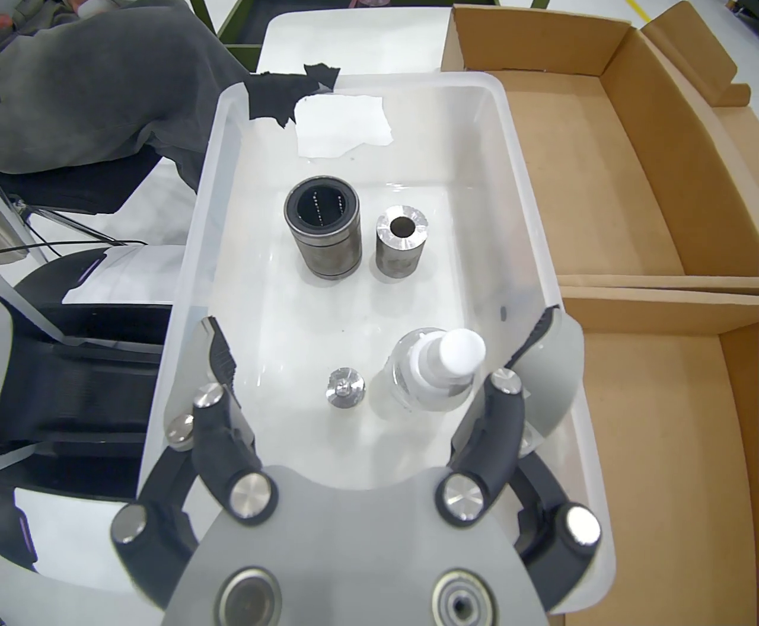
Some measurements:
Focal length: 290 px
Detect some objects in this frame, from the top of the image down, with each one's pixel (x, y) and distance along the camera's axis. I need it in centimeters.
1. green crate: [248, 54]; 58.3 cm
2. hollow metal cylinder: [321, 214]; 21.8 cm
3. small metal cylinder part: [401, 230]; 21.6 cm
4. translucent plastic bin: [308, 351]; 23.0 cm
5. small metal cylinder part: [345, 388]; 17.0 cm
6. small metal cylinder part: [130, 521]; 6.2 cm

